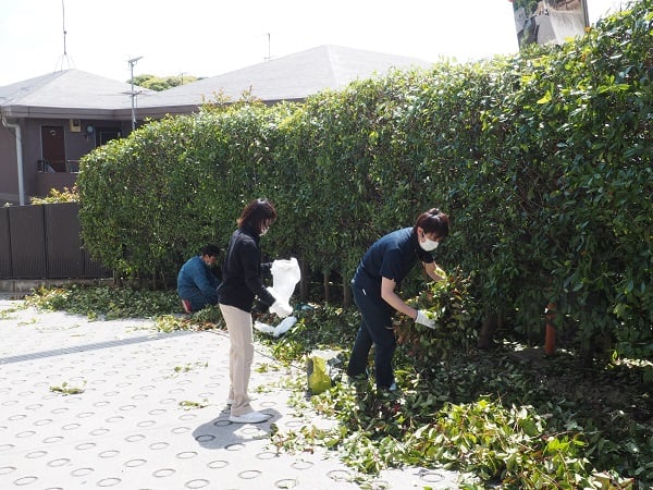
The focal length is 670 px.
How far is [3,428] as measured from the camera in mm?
5484

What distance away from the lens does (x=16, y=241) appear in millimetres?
16297

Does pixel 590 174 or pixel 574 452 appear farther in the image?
pixel 590 174

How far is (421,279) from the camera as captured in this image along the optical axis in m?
7.12

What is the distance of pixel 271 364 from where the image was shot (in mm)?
7227

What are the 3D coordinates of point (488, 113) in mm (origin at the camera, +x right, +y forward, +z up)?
(1410, 5820, 1144)

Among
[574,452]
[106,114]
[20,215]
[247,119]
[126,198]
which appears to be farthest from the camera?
[106,114]

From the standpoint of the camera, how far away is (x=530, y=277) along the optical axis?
583 centimetres

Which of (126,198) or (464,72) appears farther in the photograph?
(126,198)

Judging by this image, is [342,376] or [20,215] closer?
[342,376]

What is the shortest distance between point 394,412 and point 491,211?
6.61 ft

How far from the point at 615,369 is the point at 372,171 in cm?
332

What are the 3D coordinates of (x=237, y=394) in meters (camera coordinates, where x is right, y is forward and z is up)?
(-0.72, 5.45, -1.22)

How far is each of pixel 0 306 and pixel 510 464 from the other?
500 inches

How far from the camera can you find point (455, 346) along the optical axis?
19.2 ft

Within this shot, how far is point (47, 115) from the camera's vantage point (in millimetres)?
21438

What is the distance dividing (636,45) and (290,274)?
3638 mm

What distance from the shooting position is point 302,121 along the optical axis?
9.09m

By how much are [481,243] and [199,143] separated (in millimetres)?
6127

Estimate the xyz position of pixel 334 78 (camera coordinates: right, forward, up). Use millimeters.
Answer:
(214, 17500, 4353)

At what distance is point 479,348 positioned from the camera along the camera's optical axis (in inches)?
275

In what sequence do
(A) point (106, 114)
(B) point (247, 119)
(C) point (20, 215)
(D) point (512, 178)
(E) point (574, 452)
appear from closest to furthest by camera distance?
(E) point (574, 452) → (D) point (512, 178) → (B) point (247, 119) → (C) point (20, 215) → (A) point (106, 114)

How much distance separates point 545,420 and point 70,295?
11.0 meters
